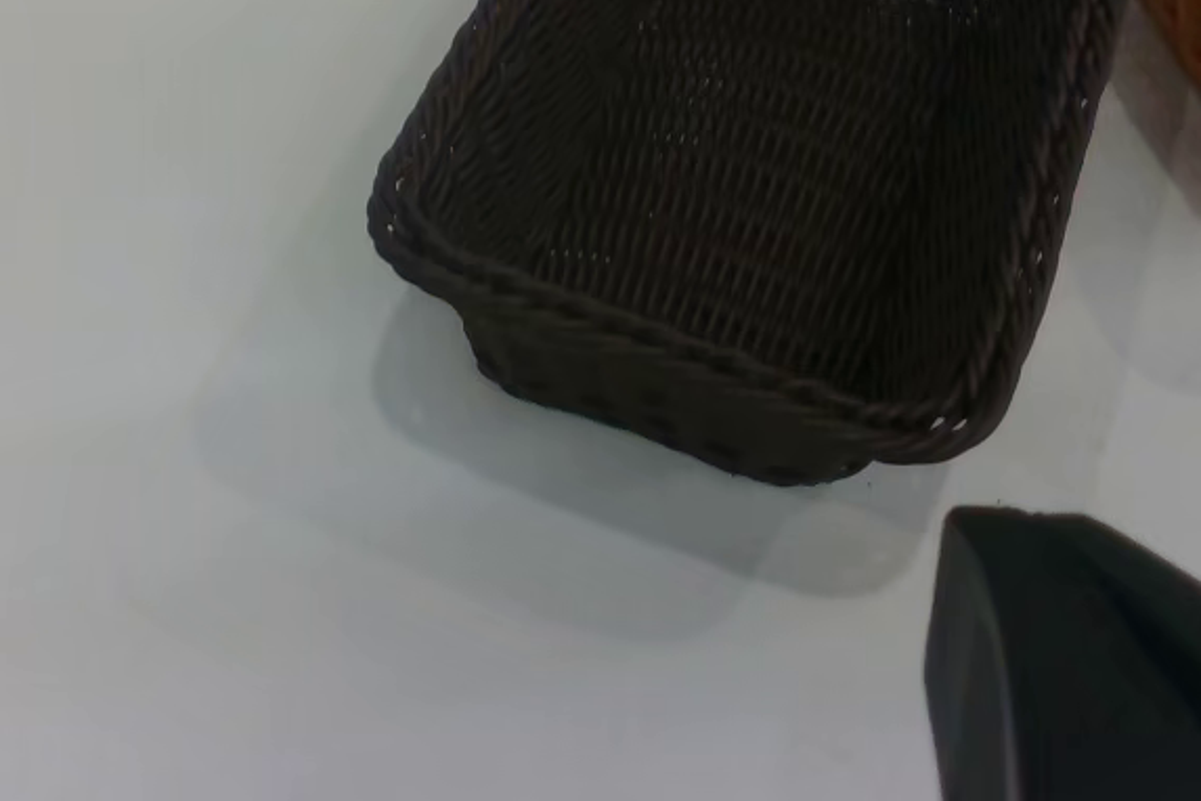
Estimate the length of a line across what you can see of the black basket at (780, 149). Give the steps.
Real span ≈ 20.5 cm
Edges: (465, 21), (1076, 186)
Span in the image = √((1076 - 465)² + (186 - 21)²) = 633 px
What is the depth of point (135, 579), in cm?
43.9
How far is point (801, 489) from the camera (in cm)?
45.6
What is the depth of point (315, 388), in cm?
47.9
